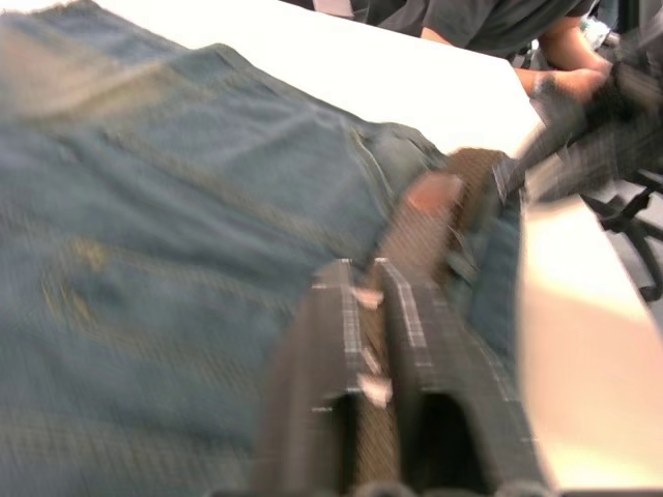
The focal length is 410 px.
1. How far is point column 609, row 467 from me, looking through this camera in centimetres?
15.9 cm
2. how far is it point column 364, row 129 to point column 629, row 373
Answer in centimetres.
24.4 cm
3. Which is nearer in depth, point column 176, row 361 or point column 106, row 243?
Point column 176, row 361
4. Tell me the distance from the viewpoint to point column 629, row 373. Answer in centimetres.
19.5 cm
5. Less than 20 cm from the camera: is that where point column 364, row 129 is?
No
